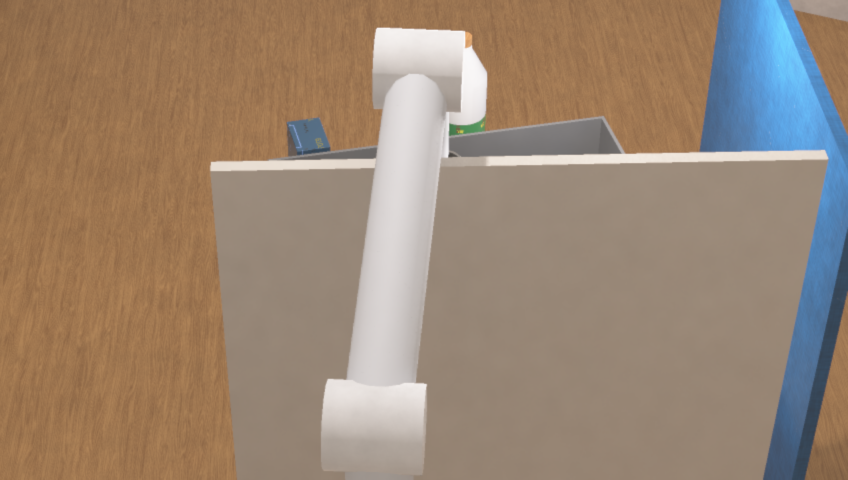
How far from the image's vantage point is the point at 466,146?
2859 millimetres

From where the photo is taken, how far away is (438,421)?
2374 millimetres

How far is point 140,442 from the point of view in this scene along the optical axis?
3.774 m

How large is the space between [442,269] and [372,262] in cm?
31.6

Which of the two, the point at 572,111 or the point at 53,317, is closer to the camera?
the point at 53,317

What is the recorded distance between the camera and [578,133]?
2900 mm

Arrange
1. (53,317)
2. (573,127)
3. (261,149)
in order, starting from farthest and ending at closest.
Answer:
(261,149) > (53,317) > (573,127)

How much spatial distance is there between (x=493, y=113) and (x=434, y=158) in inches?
113.44

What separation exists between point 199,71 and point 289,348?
2.845 m

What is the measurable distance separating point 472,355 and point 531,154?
2.281 ft

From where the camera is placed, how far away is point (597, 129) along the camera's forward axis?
2.904m

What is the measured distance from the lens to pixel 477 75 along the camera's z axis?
2.852 meters

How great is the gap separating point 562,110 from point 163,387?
1.574m

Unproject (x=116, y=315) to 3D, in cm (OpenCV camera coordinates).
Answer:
(-77.2, 18.9, 411.6)

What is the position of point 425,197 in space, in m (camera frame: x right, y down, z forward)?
(0.002, -0.050, 1.938)

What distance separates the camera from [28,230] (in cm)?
437.8

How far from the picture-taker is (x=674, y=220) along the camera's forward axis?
2.161m

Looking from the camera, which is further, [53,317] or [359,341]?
[53,317]

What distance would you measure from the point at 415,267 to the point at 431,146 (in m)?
0.168

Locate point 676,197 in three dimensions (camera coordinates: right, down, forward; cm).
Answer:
(32.9, -5.5, 213.7)

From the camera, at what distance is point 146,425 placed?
3817 mm

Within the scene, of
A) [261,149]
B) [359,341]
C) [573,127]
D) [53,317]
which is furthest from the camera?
[261,149]
